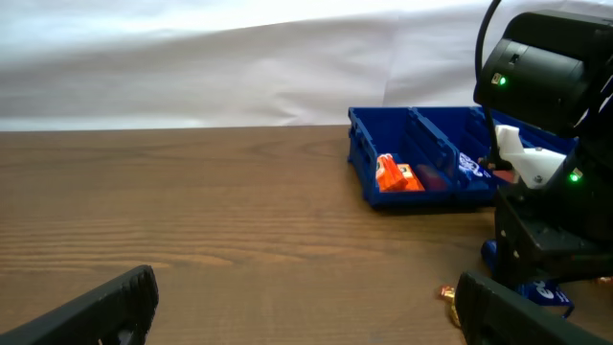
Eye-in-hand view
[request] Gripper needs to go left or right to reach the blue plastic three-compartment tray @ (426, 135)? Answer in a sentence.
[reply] To center on the blue plastic three-compartment tray @ (426, 135), the arm must translate right.
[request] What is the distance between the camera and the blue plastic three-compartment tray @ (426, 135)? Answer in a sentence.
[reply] In camera coordinates, the blue plastic three-compartment tray @ (426, 135) has a depth of 40.9 centimetres.
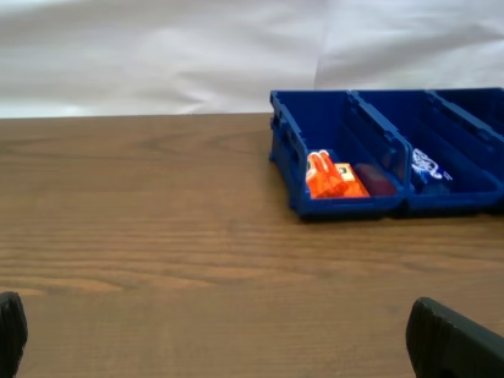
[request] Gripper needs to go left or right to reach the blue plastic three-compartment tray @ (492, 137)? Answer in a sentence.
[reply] To center on the blue plastic three-compartment tray @ (492, 137), the arm must translate right.
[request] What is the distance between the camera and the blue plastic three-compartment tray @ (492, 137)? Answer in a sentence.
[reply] In camera coordinates, the blue plastic three-compartment tray @ (492, 137) has a depth of 37.6 centimetres.
